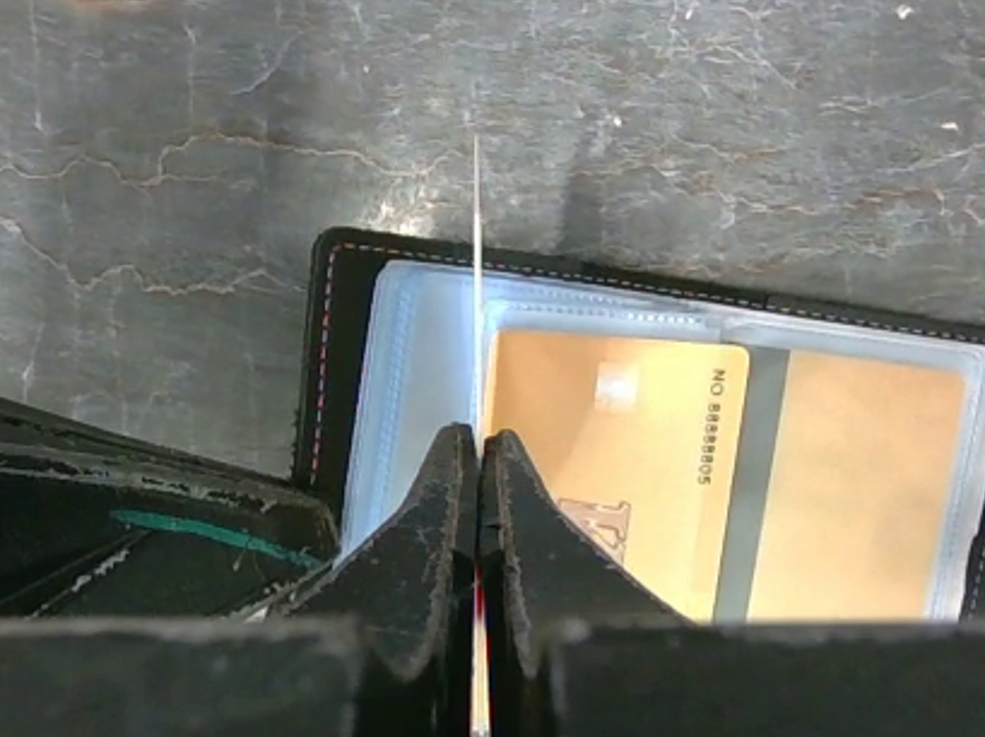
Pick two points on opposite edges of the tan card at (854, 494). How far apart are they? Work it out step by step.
Real span ≈ 3.8 cm
Endpoints: (769, 481), (945, 509)
Span in pixels = sqrt((945 - 769)^2 + (509 - 481)^2) = 178 px
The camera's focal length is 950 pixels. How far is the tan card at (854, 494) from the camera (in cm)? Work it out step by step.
Distance from the camera = focal length * real span / span in pixels = 950 * 3.8 / 178 = 20.3 cm
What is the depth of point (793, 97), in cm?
20.3
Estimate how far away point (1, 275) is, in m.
0.23
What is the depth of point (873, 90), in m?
0.20
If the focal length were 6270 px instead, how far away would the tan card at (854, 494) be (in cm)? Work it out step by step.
Distance from the camera = focal length * real span / span in pixels = 6270 * 3.8 / 178 = 133.9 cm
